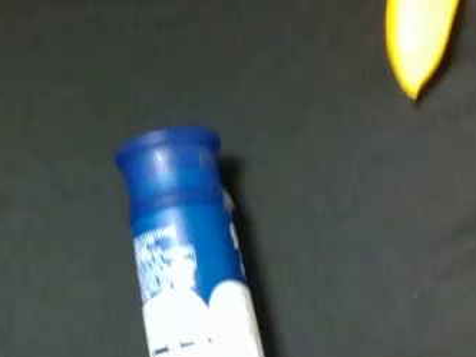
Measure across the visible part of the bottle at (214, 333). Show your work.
True size ~ 4.9 cm
Edges: (148, 345), (259, 325)
Apparent size = sqrt((259 - 148)**2 + (345 - 325)**2) = 113 px
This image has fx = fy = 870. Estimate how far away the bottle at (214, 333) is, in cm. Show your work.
Depth = focal length * true size / apparent size = 870 * 4.9 / 113 = 37.7 cm
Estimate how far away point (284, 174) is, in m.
0.422
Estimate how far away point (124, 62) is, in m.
0.429
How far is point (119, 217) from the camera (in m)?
0.418
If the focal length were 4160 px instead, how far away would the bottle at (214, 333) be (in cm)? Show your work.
Depth = focal length * true size / apparent size = 4160 * 4.9 / 113 = 180.4 cm
